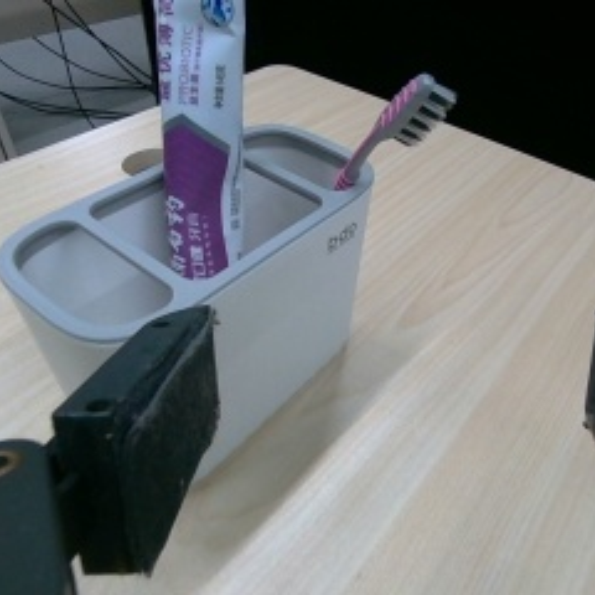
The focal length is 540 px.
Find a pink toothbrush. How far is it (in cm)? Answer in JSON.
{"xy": [390, 132], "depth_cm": 20.2}
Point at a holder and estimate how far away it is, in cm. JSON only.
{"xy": [271, 298], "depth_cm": 21.4}
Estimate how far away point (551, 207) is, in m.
0.452
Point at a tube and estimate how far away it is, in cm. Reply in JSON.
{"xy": [199, 149], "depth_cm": 21.9}
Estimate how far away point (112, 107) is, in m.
1.821
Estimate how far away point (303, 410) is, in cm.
28.3
